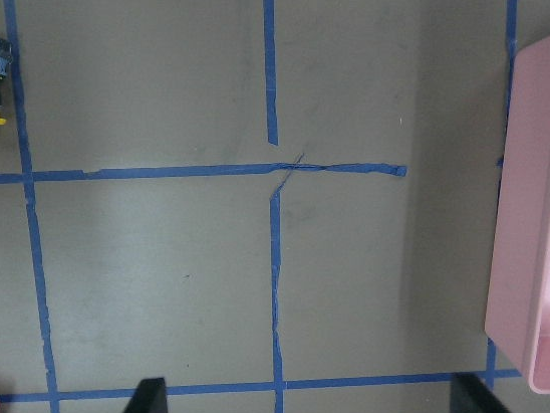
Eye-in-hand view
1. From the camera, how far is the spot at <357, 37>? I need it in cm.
45.6 cm
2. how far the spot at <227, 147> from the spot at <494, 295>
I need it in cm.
31.7 cm
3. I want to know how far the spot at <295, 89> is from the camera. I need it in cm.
46.0 cm
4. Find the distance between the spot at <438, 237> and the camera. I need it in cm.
49.1 cm
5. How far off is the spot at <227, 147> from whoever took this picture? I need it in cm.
46.5 cm
